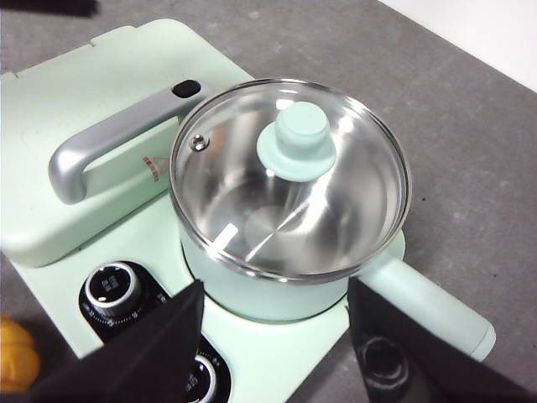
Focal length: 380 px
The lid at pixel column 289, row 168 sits 11 cm from the gripper's fingertips.
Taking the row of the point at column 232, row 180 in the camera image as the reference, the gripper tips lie below it.
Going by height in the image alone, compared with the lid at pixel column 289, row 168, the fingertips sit lower.
